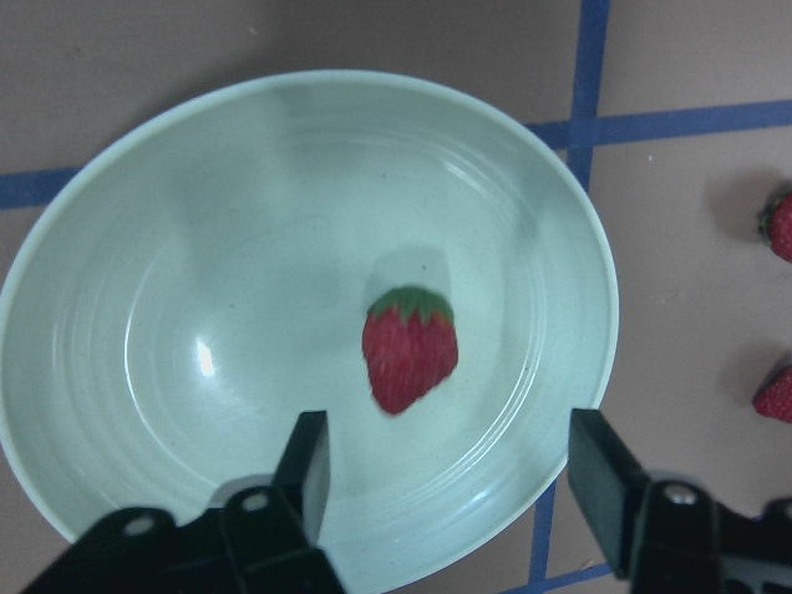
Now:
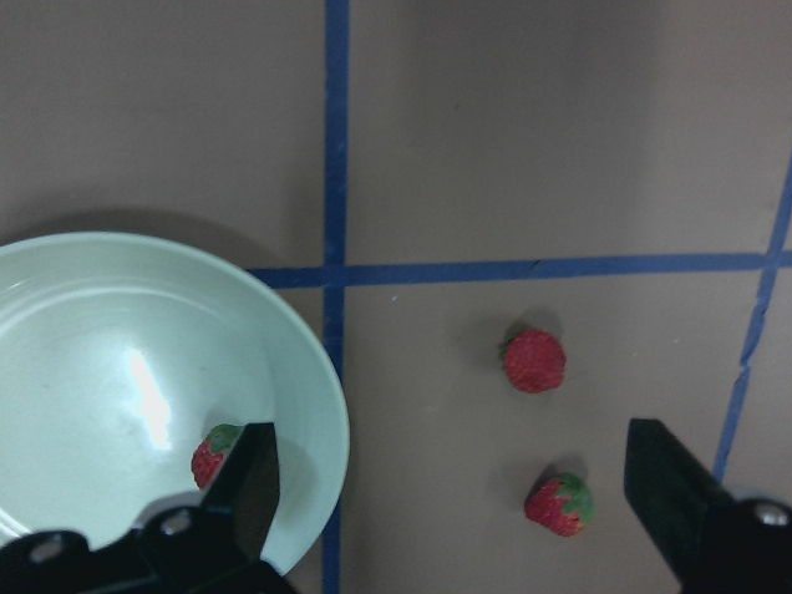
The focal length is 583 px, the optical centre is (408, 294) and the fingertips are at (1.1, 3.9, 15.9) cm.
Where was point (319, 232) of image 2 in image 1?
[569, 74]
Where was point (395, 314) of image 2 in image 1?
[651, 178]
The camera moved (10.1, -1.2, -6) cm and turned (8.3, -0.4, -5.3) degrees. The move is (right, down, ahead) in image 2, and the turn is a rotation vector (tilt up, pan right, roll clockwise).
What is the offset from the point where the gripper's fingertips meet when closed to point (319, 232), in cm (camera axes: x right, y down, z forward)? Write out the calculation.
Match in image 1: (569, 74)
Lens distortion: small
Corrected for the turn = (569, 74) rotated by (-8.3, 0.4, 5.3) degrees = (582, 181)
Disparity in x = 582 − 319 = 263 px
Pixels from centre = 582 − 408 = 174 px
Depth = (focal length × move right − pixels from centre × move ahead) ÷ disparity = (583 × 10.1 − 174 × (-6)) ÷ 263 = (5888.3 − (-1044)) ÷ 263 = 6932.3 ÷ 263 = 26.4 cm
Right of the camera = (x − centre x) × depth ÷ focal length = (319 − 408) × 26.4 ÷ 583 = -4.0 cm
Down from the camera = (y − centre y) × depth ÷ focal length = (232 − 294) × 26.4 ÷ 583 = -2.8 cm
From the fingertips = (right, down, depth) − fingertips = (-4.0, -2.8, 26.4) − (1.1, 3.9, 15.9) = (-5.1, -6.7, 10.5) cm
Between the fingers? no
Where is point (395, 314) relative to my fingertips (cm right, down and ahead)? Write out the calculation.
Match in image 1: (651, 178)
Lens distortion: small
Corrected for the turn = (651, 178) rotated by (-8.3, 0.4, 5.3) degrees = (658, 286)
Disparity in x = 658 − 395 = 263 px
Pixels from centre = 658 − 408 = 250 px
Depth = (focal length × move right − pixels from centre × move ahead) ÷ disparity = (583 × 10.1 − 250 × (-6)) ÷ 263 = (5888.3 − (-1500)) ÷ 263 = 7388.3 ÷ 263 = 28.1 cm
Right of the camera = (x − centre x) × depth ÷ focal length = (395 − 408) × 28.1 ÷ 583 = -0.6 cm
Down from the camera = (y − centre y) × depth ÷ focal length = (314 − 294) × 28.1 ÷ 583 = 1.0 cm
From the fingertips = (right, down, depth) − fingertips = (-0.6, 1.0, 28.1) − (1.1, 3.9, 15.9) = (-1.7, -2.9, 12.2) cm
Between the fingers? no
